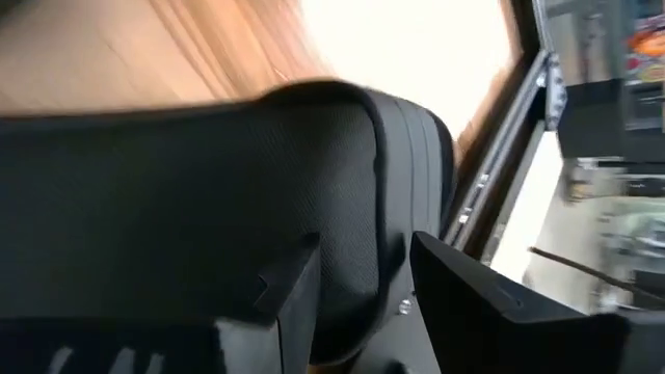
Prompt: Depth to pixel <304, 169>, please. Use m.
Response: 0.117 m.

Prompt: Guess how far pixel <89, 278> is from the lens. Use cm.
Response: 10.7 cm.

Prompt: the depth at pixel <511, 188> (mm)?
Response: 324 mm.

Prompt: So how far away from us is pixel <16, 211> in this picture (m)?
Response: 0.097 m.

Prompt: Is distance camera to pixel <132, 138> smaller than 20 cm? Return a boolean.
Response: True

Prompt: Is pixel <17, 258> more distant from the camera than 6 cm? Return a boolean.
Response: True

